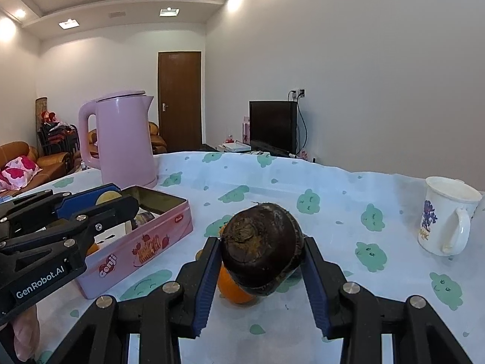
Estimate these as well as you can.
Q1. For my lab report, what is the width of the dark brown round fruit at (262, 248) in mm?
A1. 42 millimeters

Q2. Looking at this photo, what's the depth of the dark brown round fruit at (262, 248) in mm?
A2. 101 millimeters

